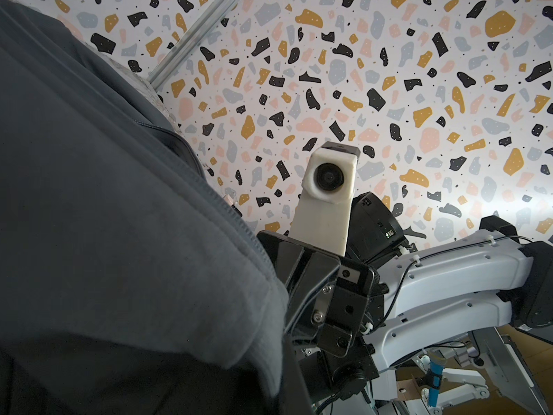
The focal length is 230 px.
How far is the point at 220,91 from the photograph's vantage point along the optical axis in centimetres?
71.0

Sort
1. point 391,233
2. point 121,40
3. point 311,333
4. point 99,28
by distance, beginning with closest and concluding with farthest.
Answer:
point 311,333, point 391,233, point 99,28, point 121,40

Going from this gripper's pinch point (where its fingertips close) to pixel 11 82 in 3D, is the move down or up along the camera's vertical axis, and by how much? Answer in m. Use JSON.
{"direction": "up", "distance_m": 0.088}

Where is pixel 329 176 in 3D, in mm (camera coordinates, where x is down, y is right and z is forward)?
(-20, 37, 169)

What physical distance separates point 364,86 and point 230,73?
1.274 ft

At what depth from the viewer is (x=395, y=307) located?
0.291 m

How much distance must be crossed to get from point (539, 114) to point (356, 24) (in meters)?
0.515

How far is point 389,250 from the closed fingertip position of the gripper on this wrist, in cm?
20.4

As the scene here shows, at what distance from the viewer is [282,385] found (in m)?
0.064

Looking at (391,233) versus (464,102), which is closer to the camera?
(391,233)

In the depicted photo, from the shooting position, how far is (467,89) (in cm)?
65.1

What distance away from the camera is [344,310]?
0.180 m

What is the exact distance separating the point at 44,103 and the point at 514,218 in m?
0.916

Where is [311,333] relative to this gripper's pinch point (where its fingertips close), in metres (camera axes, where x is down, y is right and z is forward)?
(0.030, 0.029, 0.073)

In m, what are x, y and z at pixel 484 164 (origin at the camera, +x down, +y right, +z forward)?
(-0.106, 0.558, 0.652)

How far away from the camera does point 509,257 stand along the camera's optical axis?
0.908 feet

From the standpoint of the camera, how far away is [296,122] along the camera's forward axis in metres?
0.698

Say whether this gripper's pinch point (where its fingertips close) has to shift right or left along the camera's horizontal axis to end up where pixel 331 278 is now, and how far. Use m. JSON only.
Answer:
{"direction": "right", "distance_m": 0.044}

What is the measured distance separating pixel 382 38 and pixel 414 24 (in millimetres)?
83

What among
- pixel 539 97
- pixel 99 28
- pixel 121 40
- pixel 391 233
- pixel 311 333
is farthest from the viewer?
pixel 539 97

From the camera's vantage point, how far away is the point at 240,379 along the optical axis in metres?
0.063

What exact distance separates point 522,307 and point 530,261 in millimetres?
64

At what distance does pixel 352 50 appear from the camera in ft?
2.195

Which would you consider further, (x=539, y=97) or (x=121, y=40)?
(x=539, y=97)

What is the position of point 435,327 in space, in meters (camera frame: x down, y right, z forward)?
(0.158, 0.222, 0.327)

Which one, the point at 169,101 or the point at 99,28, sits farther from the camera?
the point at 169,101

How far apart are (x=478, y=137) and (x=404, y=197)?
0.231 meters
